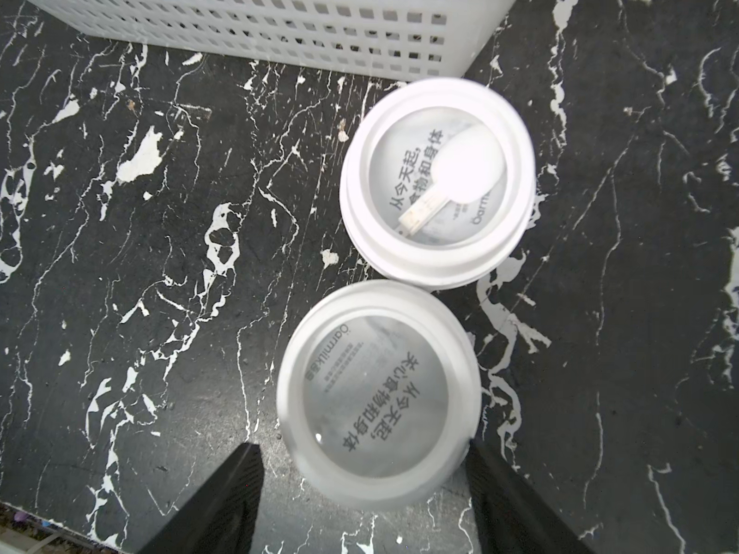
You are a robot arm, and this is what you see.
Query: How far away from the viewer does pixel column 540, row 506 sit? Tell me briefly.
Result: Approximately 0.064 m.
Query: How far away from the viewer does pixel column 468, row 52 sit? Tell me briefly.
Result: 0.155 m.
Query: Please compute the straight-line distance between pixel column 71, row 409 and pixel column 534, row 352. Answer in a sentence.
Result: That's roughly 0.280 m.
